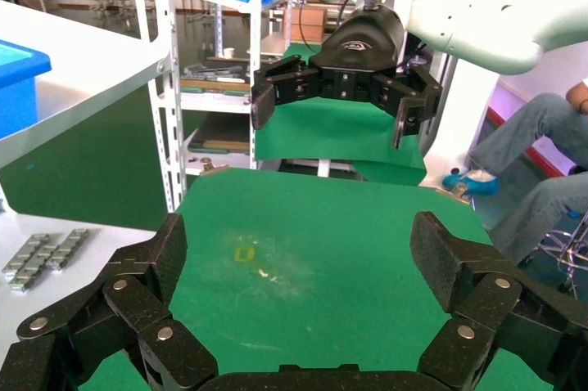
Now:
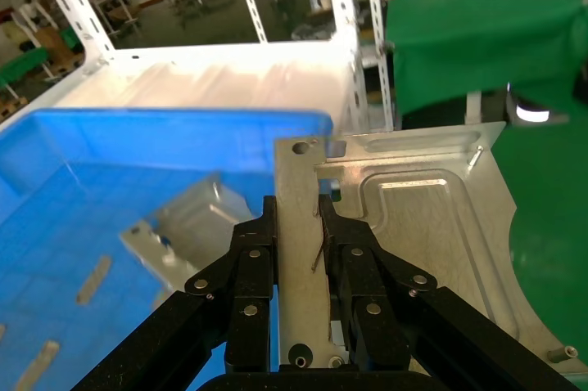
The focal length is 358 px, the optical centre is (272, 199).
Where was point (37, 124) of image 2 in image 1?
out of view
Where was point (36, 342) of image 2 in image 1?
out of view
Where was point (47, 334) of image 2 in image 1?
out of view
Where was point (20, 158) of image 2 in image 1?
out of view
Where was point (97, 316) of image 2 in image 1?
out of view
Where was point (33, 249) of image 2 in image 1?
out of view
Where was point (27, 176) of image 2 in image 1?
out of view
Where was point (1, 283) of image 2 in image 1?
out of view
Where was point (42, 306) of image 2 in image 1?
out of view
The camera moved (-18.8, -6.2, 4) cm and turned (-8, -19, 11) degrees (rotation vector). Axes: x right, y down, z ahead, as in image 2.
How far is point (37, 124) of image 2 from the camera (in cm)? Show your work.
Same point in image 1: out of view, so can't triangulate
Depth by eye: about 41.6 cm
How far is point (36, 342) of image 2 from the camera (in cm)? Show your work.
Same point in image 1: out of view, so can't triangulate
Depth by eye: about 26.7 cm
